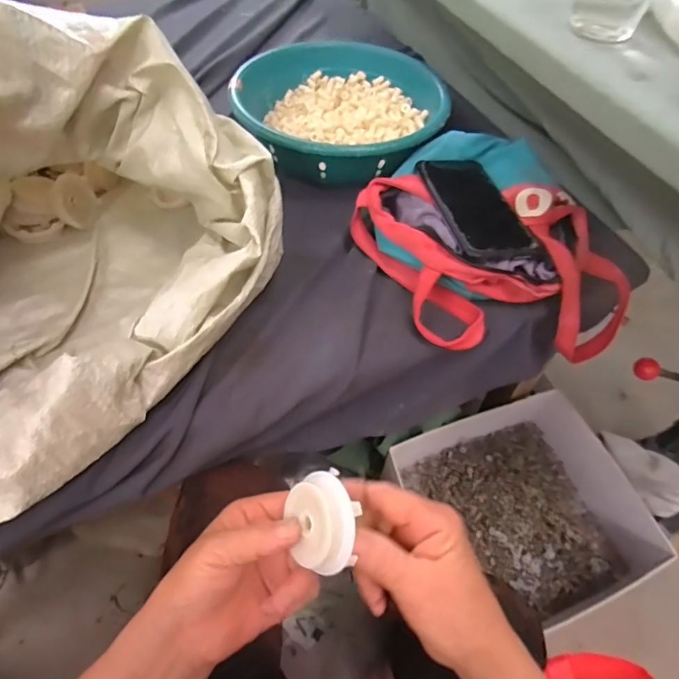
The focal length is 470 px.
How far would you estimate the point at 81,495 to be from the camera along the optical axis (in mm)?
374

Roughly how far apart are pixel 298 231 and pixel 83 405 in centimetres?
35.2

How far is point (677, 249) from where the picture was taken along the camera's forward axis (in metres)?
0.506

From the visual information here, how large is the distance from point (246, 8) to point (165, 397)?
855 millimetres

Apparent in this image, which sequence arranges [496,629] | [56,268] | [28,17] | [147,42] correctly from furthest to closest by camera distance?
[56,268], [147,42], [28,17], [496,629]

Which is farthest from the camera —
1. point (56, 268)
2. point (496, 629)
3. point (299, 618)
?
point (299, 618)

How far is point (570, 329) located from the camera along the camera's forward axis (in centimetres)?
48.1

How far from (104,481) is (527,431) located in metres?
0.677

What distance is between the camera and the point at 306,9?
925 millimetres

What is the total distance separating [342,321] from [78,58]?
29.0 cm

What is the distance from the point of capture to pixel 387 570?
0.884 ft

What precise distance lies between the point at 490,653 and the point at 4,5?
50.7 centimetres

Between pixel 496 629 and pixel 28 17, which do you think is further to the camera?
pixel 28 17

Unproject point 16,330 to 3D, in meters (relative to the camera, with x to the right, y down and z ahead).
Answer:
(-0.299, -0.009, 0.434)

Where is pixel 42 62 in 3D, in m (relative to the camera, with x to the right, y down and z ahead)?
(-0.209, -0.196, 0.331)

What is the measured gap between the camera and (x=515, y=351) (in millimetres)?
500

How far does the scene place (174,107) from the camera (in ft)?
1.247

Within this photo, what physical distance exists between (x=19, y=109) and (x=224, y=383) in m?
0.258

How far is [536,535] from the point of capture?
0.673 metres

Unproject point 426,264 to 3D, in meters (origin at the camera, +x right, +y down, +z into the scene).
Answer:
(0.084, -0.072, 0.450)

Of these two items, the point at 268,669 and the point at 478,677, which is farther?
the point at 268,669

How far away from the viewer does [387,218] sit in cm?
47.5

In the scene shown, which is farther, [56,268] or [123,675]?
[56,268]
